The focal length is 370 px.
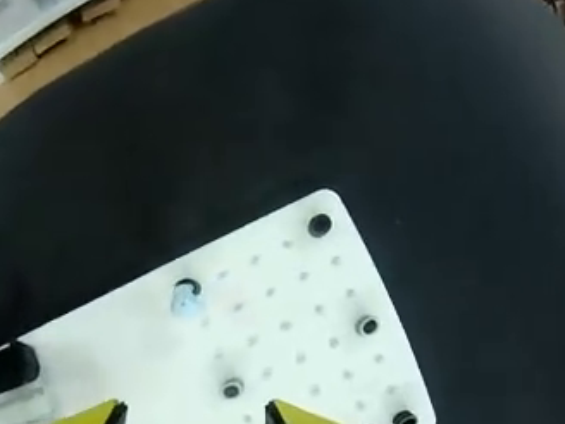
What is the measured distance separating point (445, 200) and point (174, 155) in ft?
0.57

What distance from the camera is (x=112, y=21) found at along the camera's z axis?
125.3 cm

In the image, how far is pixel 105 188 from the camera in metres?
0.22

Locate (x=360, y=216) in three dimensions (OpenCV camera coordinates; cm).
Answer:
(4.7, 0.2, 21.5)

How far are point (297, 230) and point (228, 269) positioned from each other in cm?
4.5

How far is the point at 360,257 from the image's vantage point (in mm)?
202

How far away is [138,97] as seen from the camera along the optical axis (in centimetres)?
24.2

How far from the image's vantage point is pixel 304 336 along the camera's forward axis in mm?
189

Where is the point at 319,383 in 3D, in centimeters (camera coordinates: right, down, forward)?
(2.3, 9.1, 18.2)

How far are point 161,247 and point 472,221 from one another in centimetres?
19.9

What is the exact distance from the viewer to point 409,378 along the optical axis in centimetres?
18.3

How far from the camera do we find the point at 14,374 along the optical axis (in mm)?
156

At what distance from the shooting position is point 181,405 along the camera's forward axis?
17.6cm

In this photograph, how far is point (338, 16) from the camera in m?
0.27

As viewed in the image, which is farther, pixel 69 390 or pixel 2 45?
pixel 2 45

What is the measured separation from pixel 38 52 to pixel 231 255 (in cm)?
154.3

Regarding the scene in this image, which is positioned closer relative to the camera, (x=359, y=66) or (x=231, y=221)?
(x=231, y=221)

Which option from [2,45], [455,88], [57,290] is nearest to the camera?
[57,290]

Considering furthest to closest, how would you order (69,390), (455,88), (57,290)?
1. (455,88)
2. (57,290)
3. (69,390)

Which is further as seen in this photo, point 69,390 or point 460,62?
point 460,62

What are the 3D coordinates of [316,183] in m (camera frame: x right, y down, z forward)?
(0.021, -0.017, 0.221)

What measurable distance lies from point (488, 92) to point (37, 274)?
362 mm

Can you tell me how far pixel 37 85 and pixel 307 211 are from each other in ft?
4.83
